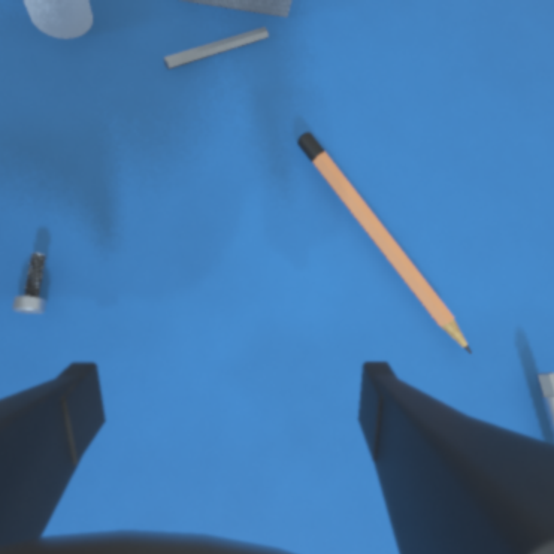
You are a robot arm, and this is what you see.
Along where the gripper points, the separation between its tips and the driver bit near [214, 48] is 11 cm.
With respect to the gripper tips, the lateral displacement of the pencil is 6 cm right.
The gripper's remaining advance to be level with the point at [492, 84] is 16 cm.
Compared with the fingertips, the bolt sits off to the side by 7 cm left.
In the wrist camera view, aligning the jaws with the driver bit near [214, 48] takes a move of 2 cm left and 11 cm up.
The left/right gap between the gripper fingers and the point at [492, 84] measures 14 cm right.
The fingertips would draw even with the pencil after a forward move of 8 cm.
